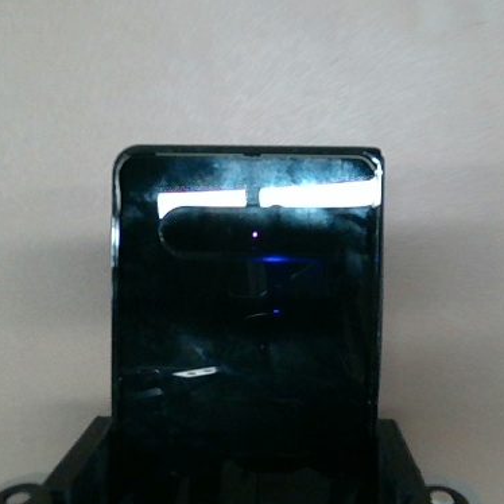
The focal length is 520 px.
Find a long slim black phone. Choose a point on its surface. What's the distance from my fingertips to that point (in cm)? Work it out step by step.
Where the fingertips would meet: pixel (244, 437), depth ≈ 16.4 cm
Long slim black phone: pixel (248, 248), depth ≈ 13.0 cm
Forward = object depth − fingertip depth = 13.0 − 16.4 = -3.4 cm
Right of the fingertips ≈ 0.3 cm
Down from the fingertips ≈ -6.0 cm
Straight-line distance = √(forward² + right² + down²) = √((-3.4)² + 0.3² + (-6.0)²) = 6.9 cm
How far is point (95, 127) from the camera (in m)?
0.181
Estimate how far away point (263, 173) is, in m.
0.129
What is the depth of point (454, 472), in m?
0.190
